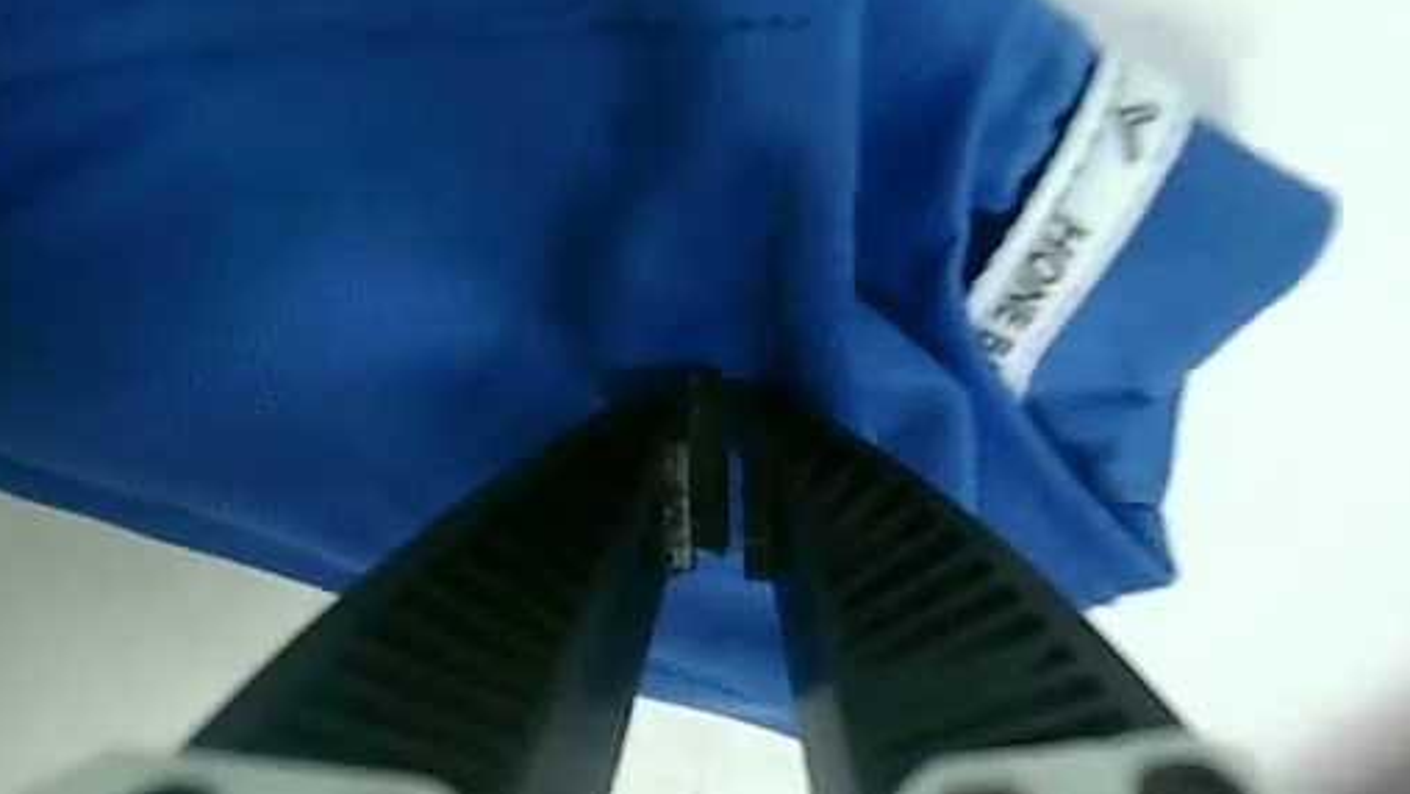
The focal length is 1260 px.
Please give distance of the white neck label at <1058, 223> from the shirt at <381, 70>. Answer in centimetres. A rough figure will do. roughly 7 cm
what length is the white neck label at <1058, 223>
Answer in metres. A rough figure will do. roughly 0.03 m
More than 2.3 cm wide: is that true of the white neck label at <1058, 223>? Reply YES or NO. NO
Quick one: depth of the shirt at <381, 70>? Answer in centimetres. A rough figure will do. roughly 13 cm
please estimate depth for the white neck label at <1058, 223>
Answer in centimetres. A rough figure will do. roughly 13 cm
